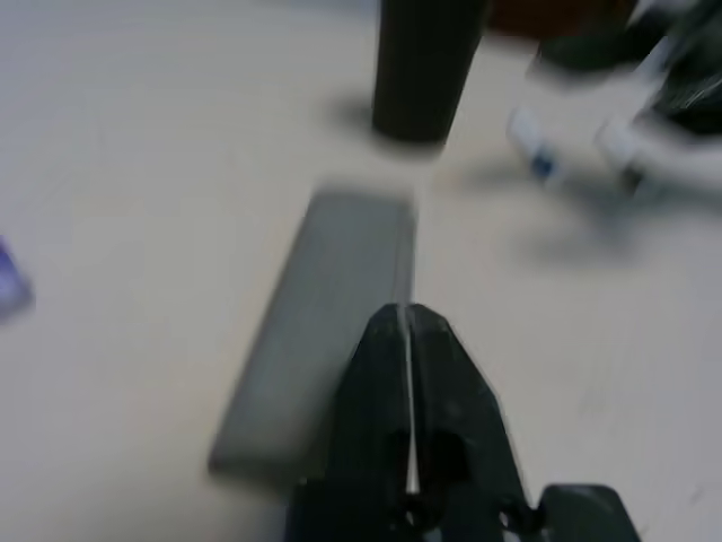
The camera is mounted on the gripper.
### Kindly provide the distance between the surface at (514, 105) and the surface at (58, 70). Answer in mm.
~409 mm

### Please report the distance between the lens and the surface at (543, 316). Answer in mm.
~214 mm

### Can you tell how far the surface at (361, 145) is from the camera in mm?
~328 mm

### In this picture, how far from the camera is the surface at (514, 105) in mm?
~423 mm

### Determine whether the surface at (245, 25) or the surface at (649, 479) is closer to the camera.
The surface at (649, 479)

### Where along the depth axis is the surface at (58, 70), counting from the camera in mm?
~373 mm

